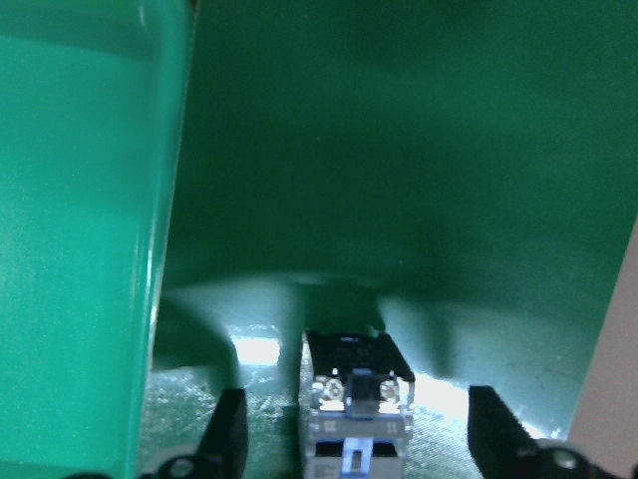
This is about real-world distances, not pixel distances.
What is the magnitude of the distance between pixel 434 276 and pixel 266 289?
56 mm

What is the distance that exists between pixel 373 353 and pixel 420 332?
24 mm

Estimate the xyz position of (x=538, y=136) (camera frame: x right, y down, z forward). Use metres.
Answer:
(0.068, -0.032, 0.147)

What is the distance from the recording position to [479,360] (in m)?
0.161

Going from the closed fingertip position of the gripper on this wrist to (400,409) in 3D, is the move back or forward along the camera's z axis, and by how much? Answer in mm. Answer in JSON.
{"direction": "back", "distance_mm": 25}

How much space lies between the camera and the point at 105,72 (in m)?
0.188

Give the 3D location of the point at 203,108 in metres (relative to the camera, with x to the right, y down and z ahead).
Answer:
(-0.036, -0.038, 0.138)

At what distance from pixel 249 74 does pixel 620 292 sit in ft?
0.714

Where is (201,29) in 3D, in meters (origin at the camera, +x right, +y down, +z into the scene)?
(-0.036, -0.060, 0.134)

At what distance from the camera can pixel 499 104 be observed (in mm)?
144

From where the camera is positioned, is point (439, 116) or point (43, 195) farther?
point (43, 195)

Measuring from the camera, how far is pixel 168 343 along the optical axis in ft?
0.497

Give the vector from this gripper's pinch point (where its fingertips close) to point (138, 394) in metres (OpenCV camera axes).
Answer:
(-0.096, 0.012, 0.050)

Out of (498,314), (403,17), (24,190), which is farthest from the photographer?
(24,190)

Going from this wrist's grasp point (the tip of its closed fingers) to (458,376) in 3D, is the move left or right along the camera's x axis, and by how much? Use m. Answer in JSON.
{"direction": "right", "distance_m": 0.036}

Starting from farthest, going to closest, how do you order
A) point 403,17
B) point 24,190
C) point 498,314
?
point 24,190 > point 498,314 > point 403,17

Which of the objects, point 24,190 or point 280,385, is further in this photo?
point 24,190

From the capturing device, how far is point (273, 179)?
144mm

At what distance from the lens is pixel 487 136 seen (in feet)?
0.479

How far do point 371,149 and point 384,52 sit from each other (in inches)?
1.14

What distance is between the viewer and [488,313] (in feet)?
0.517

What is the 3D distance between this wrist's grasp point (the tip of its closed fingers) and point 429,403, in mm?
26

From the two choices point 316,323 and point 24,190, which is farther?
point 24,190

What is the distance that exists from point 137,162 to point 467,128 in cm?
13.6

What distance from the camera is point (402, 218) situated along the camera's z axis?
0.149m

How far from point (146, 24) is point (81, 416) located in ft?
0.593

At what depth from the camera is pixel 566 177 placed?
0.150 m
